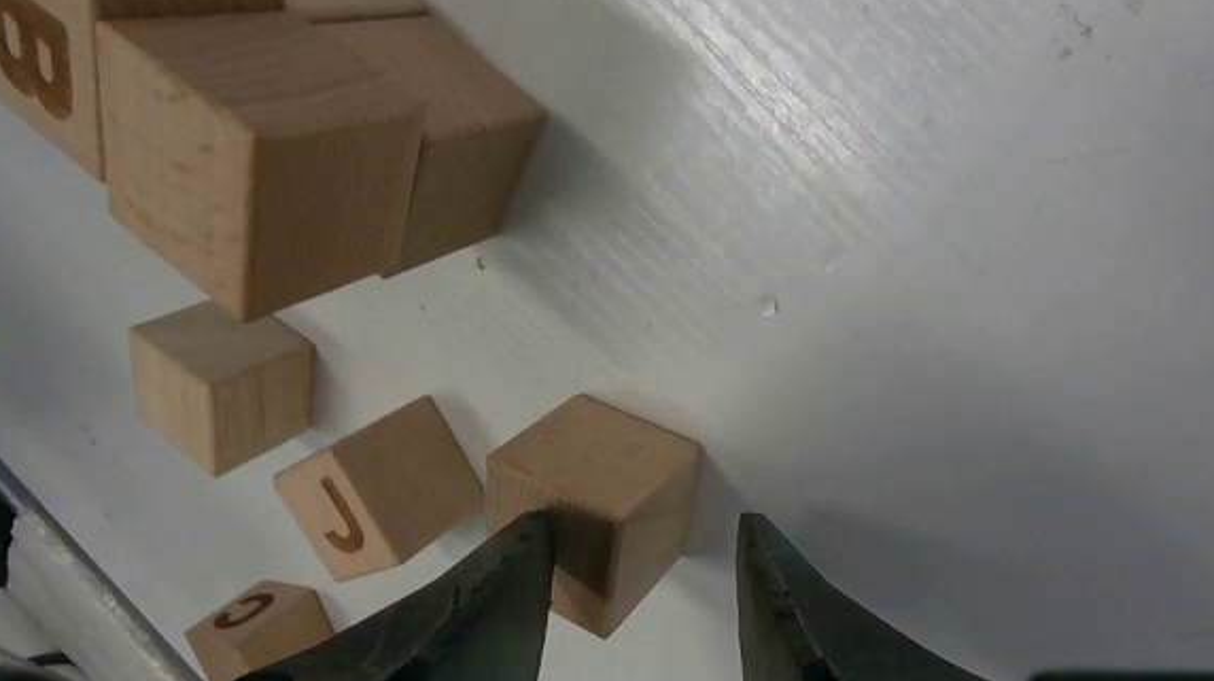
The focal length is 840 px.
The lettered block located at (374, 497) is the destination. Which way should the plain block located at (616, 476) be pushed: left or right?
left
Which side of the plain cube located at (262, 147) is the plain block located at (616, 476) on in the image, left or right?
right
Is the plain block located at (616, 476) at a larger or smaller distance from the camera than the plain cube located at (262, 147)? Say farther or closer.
farther
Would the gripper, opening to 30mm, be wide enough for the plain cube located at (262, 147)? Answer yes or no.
no
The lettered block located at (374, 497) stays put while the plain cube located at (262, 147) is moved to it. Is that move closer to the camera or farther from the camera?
farther
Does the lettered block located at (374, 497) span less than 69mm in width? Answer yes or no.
yes
